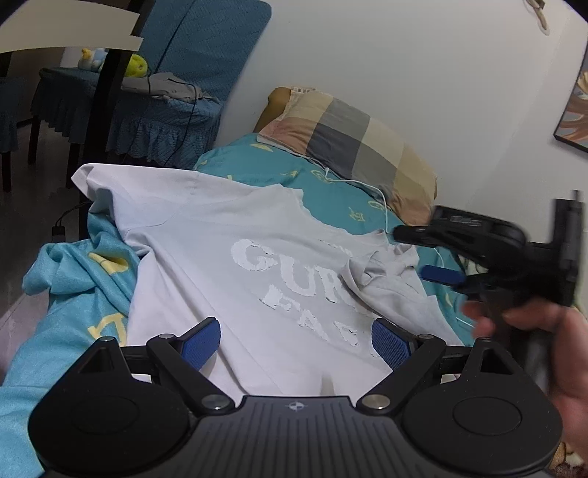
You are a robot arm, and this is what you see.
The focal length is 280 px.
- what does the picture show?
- A white T-shirt laid out on a bed with teal bedding, seen past a black and blue gripper, with a hand holding a black device on the right.
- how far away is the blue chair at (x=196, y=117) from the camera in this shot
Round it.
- It's about 74 centimetres away.
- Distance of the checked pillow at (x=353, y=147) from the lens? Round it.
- Estimated at 89 centimetres.
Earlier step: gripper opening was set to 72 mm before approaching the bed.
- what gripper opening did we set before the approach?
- It was set to 72 mm.
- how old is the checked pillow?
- Can't tell the pillow's age from a photo.
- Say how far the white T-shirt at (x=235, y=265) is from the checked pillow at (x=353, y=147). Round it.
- I'd say 78 centimetres.
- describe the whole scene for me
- A white T-shirt with lettering on it is spread over a bed with teal bedding, and a checked pillow sits at the far end. Black gripper fingers with blue parts are in the foreground, and a hand holds a black device on the right. Blue fabric-covered seating and a dark-legged piece of furniture are on the left.
